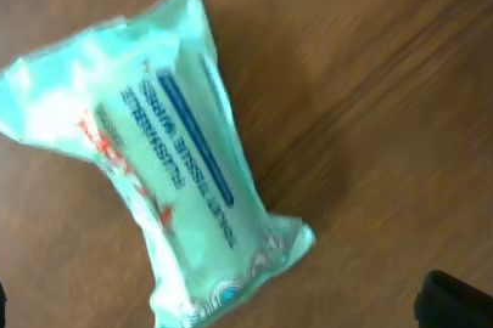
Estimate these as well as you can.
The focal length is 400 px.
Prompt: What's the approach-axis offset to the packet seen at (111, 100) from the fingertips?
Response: 4.2 centimeters

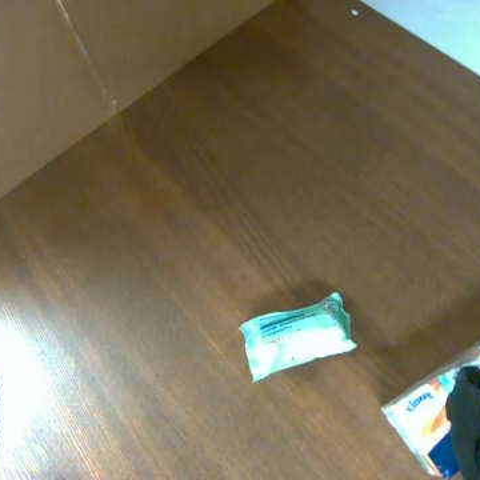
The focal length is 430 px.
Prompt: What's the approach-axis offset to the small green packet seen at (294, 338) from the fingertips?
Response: 29.0 centimeters

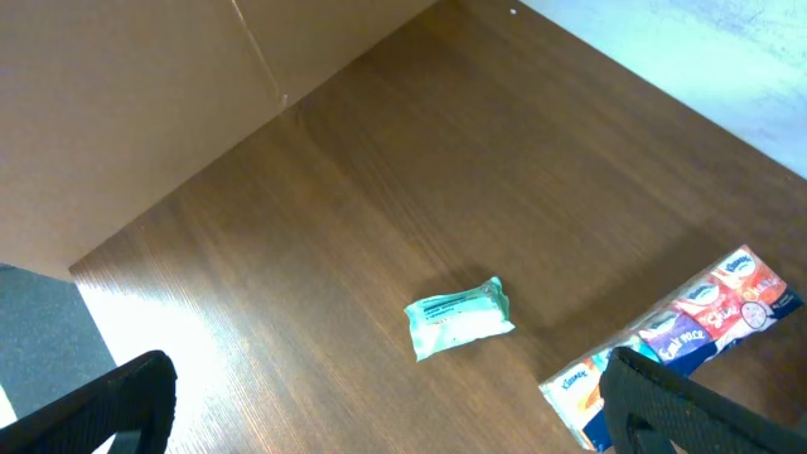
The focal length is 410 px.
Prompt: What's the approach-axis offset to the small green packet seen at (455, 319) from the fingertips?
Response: 29.0 centimeters

